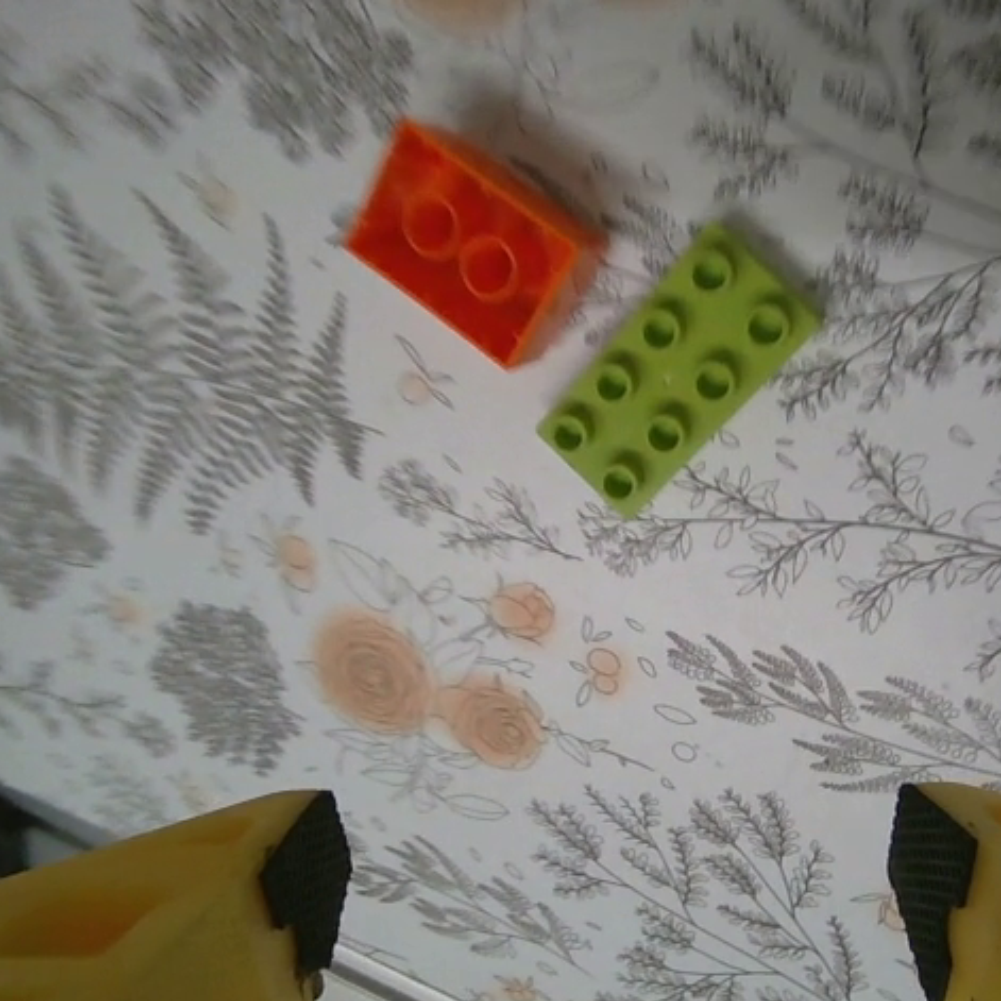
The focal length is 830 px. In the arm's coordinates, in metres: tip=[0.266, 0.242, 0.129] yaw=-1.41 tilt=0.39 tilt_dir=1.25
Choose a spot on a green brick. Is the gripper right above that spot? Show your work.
Green brick: pixel (683, 366)
Going straight down, the gripper lands at: (775, 540)
Error right in the image ~ -0.020 m
Error up in the image ~ 0.042 m
Image right, in the arm's axes = (cos(yaw), sin(yaw)) = (cos(-1.41), sin(-1.41)) = (0.160, -0.987)
Image up, in the arm's axes = (-sin(yaw), cos(yaw)) = (0.987, 0.160)
Move = error right * image right + error up * image up = -0.020 * (0.160, -0.987) + 0.042 * (0.987, 0.160) = (0.038, 0.026) m
Target = tip + move = (0.266, 0.242) + (0.038, 0.026) = (0.304, 0.268) m
Distance to move = sqrt(0.038**2 + 0.026**2) = 0.046 m
Lined up (within 0.02 m)? 0.046 >= 0.02, so no
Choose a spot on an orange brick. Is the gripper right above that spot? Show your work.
Orange brick: pixel (466, 239)
Going straight down, the gripper lands at: (775, 540)
Error right in the image ~ -0.064 m
Error up in the image ~ 0.069 m
Image right, in the arm's axes = (cos(yaw), sin(yaw)) = (cos(-1.41), sin(-1.41)) = (0.160, -0.987)
Image up, in the arm's axes = (-sin(yaw), cos(yaw)) = (0.987, 0.160)
Move = error right * image right + error up * image up = -0.064 * (0.160, -0.987) + 0.069 * (0.987, 0.160) = (0.058, 0.074) m
Target = tip + move = (0.266, 0.242) + (0.058, 0.074) = (0.324, 0.316) m
Distance to move = sqrt(0.058**2 + 0.074**2) = 0.094 m
Lined up (within 0.02 m)? 0.094 >= 0.02, so no
